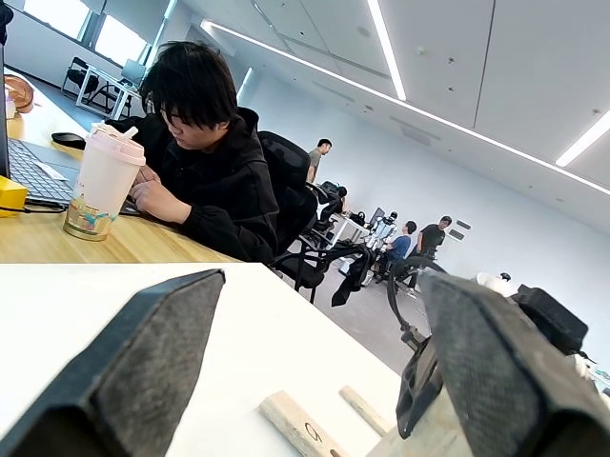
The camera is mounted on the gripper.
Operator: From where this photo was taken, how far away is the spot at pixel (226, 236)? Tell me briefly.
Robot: 74.6 cm, roughly.
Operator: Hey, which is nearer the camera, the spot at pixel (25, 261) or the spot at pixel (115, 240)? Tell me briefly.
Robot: It's the spot at pixel (25, 261).
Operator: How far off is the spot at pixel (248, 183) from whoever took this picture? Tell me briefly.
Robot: Depth: 83.9 cm.
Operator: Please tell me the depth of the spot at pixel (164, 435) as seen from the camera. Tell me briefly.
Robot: Depth: 6.4 cm.
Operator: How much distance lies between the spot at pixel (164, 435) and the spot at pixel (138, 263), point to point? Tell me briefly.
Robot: About 53.5 cm.
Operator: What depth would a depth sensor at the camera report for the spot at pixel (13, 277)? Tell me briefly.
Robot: 33.1 cm, roughly.
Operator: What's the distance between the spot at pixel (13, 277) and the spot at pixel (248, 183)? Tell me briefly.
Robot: Around 57.8 cm.
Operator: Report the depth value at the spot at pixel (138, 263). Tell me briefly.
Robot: It's 51.9 cm away.
